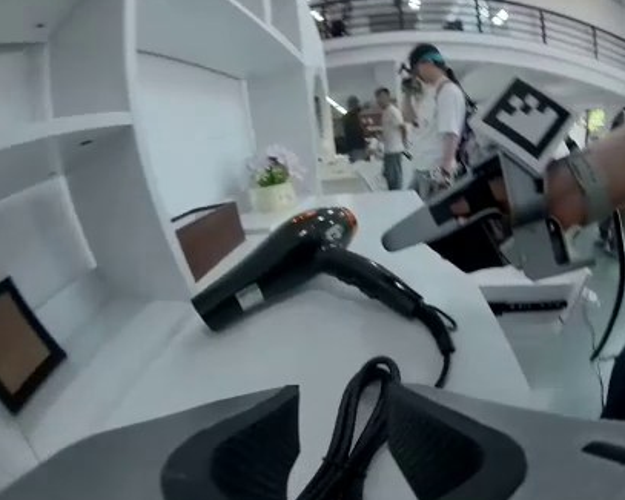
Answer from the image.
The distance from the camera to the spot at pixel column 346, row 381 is 16.7cm.
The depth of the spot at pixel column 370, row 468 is 10.1cm.
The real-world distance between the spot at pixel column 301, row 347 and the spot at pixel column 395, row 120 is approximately 359.4cm.
